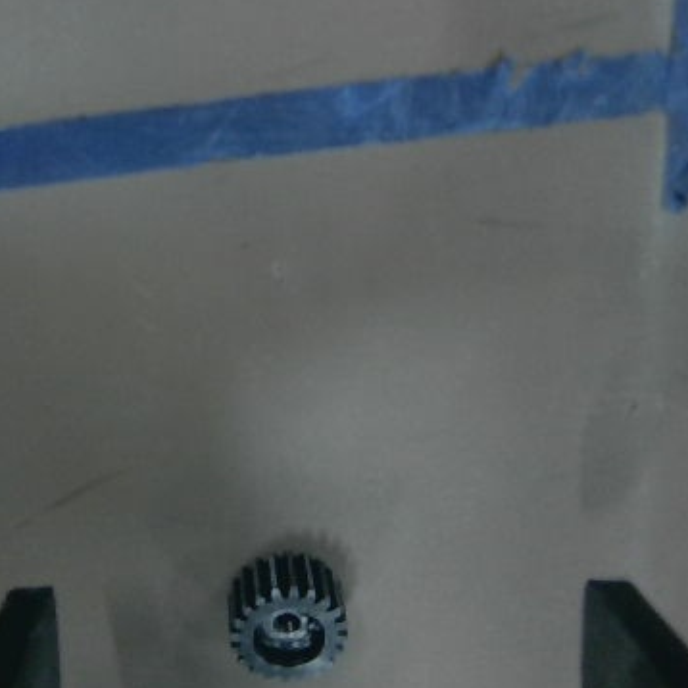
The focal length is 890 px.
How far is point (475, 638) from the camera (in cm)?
17.9
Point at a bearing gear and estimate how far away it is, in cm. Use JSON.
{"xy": [285, 604], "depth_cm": 16.3}
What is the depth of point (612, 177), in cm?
14.6
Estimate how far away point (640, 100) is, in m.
0.142
